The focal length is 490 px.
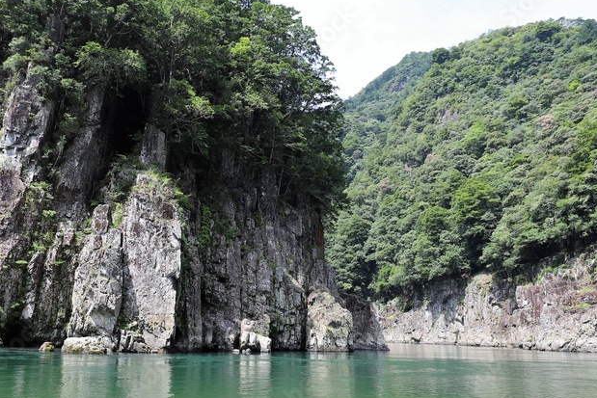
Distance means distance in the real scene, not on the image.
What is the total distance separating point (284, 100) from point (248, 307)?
701 inches

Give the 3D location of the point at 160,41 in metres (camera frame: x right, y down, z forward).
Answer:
(-9.40, -10.64, 32.82)

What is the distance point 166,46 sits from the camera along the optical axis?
3326cm

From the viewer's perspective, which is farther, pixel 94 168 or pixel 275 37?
pixel 275 37

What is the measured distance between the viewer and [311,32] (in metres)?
44.6

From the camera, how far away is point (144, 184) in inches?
1120

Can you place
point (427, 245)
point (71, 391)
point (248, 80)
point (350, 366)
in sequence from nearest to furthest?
point (71, 391) → point (350, 366) → point (248, 80) → point (427, 245)

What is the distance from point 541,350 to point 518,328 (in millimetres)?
7096

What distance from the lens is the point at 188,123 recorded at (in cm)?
3276

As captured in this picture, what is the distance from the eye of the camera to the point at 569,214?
58.3 m

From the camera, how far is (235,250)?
1357 inches

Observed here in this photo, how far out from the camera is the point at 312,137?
144ft

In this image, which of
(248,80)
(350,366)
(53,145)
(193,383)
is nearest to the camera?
(193,383)

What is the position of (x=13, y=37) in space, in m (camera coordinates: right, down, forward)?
(-19.05, -10.85, 31.07)

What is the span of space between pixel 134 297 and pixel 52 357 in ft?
19.7

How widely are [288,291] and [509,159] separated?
56932mm

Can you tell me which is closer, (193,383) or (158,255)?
(193,383)

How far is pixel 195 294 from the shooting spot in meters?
29.7

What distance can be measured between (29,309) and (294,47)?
101ft

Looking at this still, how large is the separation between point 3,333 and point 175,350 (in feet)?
30.9

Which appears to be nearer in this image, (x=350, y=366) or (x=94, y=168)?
(x=350, y=366)

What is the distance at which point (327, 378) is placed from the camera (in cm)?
1785

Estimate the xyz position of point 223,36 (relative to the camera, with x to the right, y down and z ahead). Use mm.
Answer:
(-6213, -13189, 39962)
